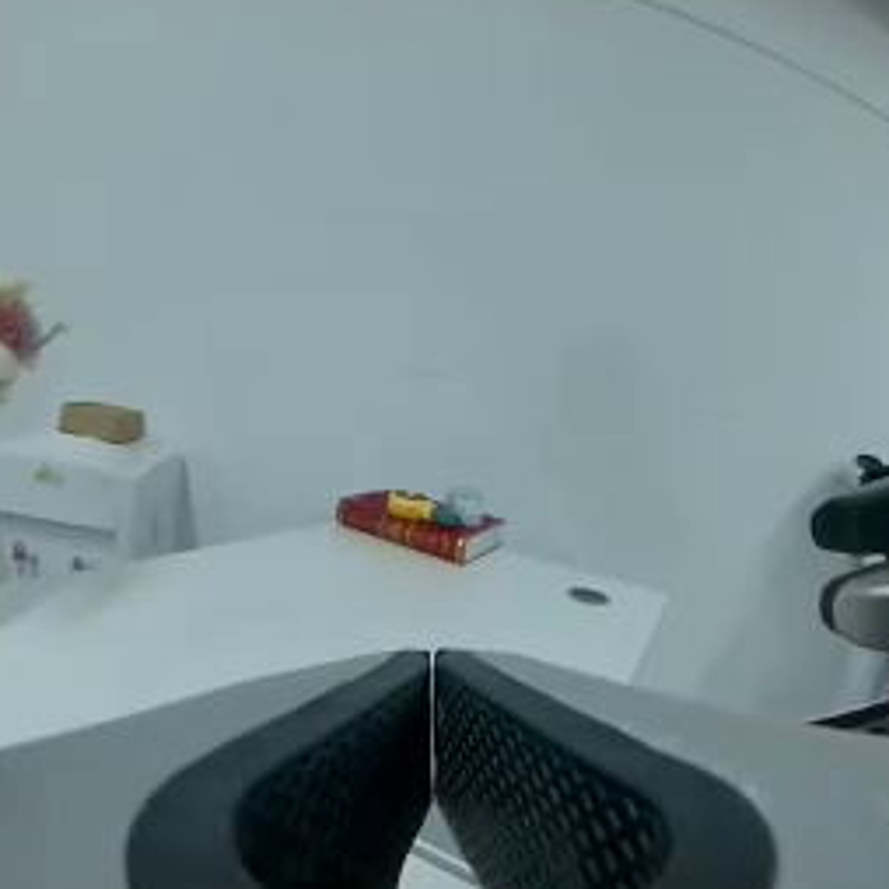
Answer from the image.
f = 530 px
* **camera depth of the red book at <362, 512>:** 98 centimeters
